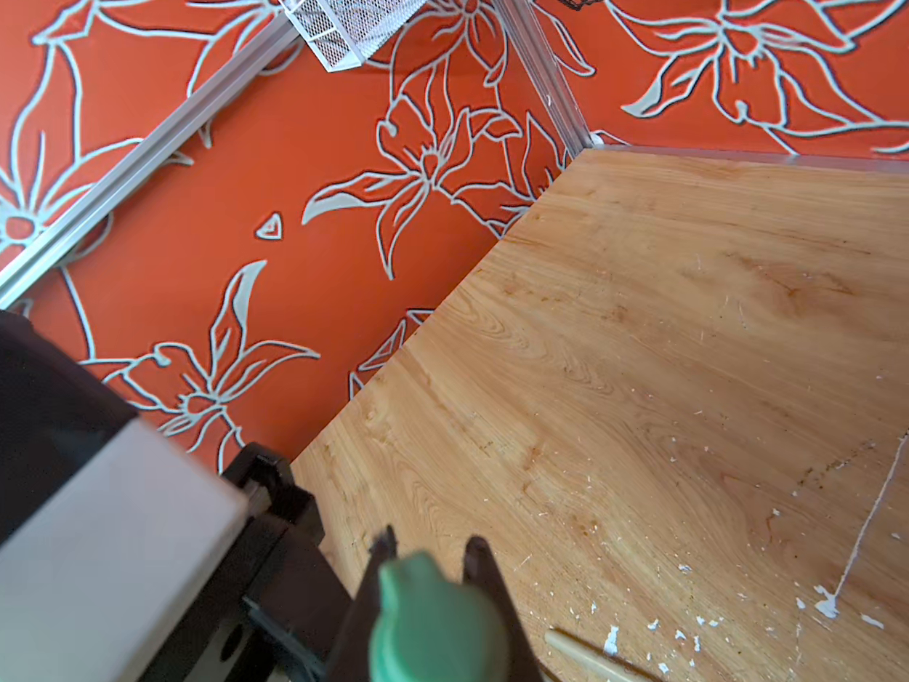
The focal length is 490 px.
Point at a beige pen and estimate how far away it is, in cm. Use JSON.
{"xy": [633, 681], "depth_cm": 33.1}
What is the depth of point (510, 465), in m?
0.513
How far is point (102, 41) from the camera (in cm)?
56.1
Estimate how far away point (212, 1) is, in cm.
59.8
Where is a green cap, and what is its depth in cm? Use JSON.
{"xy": [439, 651], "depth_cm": 6.6}
